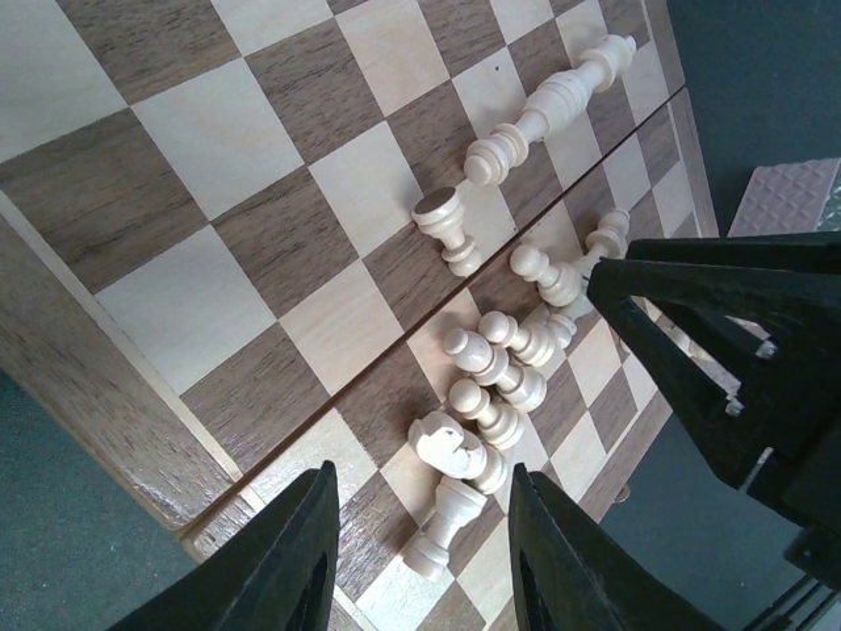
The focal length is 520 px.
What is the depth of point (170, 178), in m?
0.120
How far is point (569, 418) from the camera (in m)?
0.220
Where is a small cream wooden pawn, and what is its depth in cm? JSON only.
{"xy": [439, 213], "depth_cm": 15.1}
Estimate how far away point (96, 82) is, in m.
0.110
